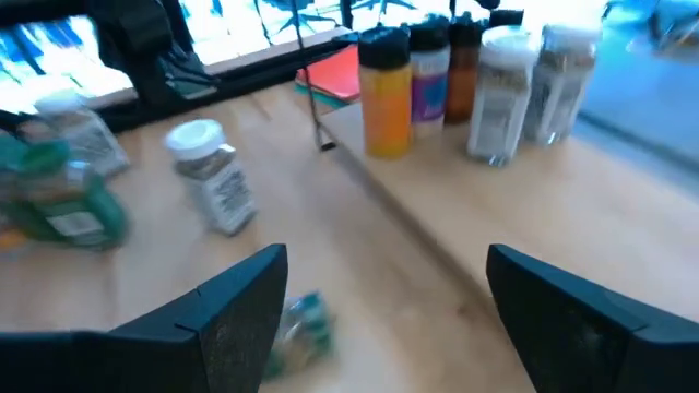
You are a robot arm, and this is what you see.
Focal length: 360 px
The move from the black lid at (384,52) to the white-lidded jar at (510,45) in camera left/right, up/down and forward/back is 0.096 m to the right, 0.002 m up and 0.011 m back.
Vertical direction of the white-lidded jar at (510,45) from the pale-lidded spice jar at (208,167) in the frame: up
Horizontal move in the image needed to bring the white-lidded jar at (510,45) to the green-labelled jar at (63,189): left.
